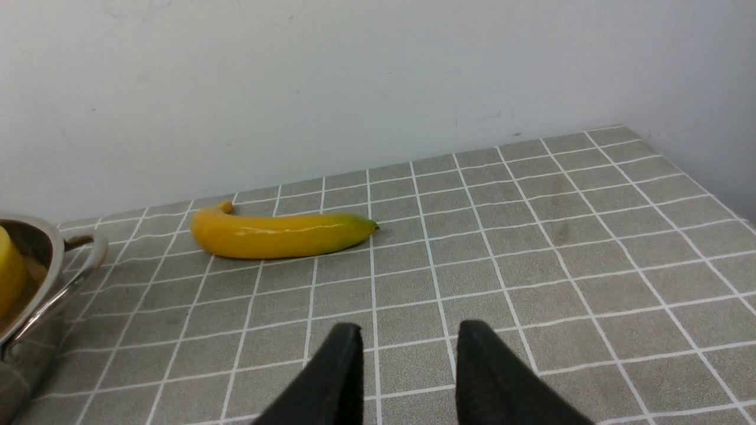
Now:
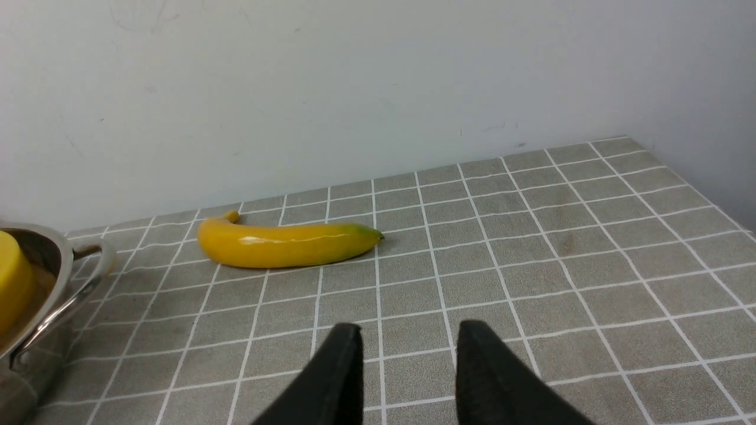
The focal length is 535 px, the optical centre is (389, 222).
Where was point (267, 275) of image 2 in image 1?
[261, 266]
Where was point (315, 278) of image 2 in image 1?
[310, 269]
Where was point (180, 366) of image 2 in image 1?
[174, 358]
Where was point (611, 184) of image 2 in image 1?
[607, 173]
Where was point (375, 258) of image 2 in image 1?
[370, 249]
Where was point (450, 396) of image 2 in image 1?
[445, 386]
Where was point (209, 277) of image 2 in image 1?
[203, 268]
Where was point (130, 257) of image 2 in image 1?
[123, 248]
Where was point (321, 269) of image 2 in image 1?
[316, 260]
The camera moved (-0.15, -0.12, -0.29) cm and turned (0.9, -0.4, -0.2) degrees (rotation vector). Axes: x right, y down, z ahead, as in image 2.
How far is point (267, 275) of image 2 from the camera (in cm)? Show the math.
In image 1: (261, 266)
Lens distortion: small
Without the rotation = (261, 266) rotated by (-0.9, 0.4, 0.2) degrees = (265, 274)
Disparity in x = 265 − 267 = -2 px, too small to triangulate
Depth by eye ≈ 46.4 cm
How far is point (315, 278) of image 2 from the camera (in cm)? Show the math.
In image 1: (310, 269)
Lens distortion: small
Without the rotation = (310, 269) rotated by (-0.9, 0.4, 0.2) degrees = (314, 277)
Disparity in x = 314 − 315 = -1 px, too small to triangulate
Depth by eye ≈ 44.7 cm
